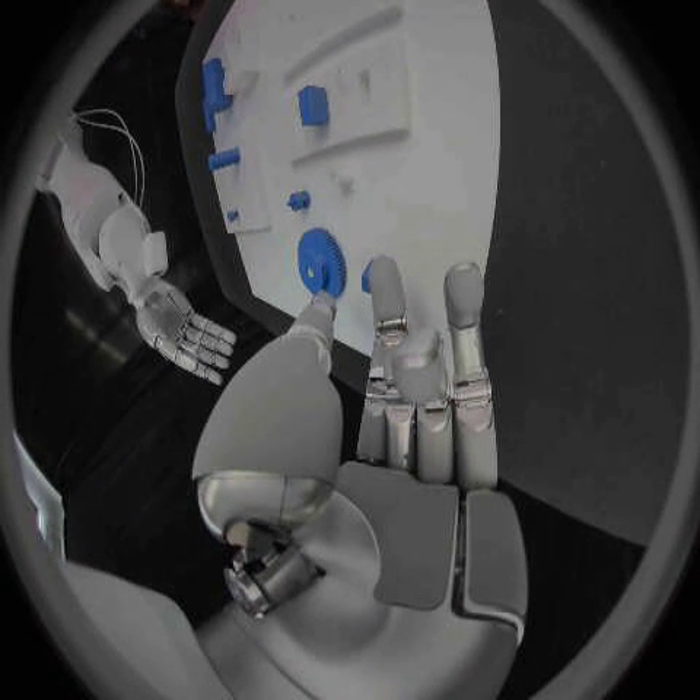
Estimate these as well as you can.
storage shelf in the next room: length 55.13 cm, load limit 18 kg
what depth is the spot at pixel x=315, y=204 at 6.5 in.
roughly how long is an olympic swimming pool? an olympic swimming pool is 50 metres long.
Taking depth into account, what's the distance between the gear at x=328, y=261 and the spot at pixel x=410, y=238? 3.1 in.
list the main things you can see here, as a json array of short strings ["robot hand in front", "second robot hand and arm", "blue gear", "blue block", "small blue parts", "white board", "white cables"]
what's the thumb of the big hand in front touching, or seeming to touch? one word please gear
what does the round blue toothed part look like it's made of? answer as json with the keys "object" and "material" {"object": "round blue toothed part", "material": "plastic"}
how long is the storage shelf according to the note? the storage shelf is 55.13 cm long.
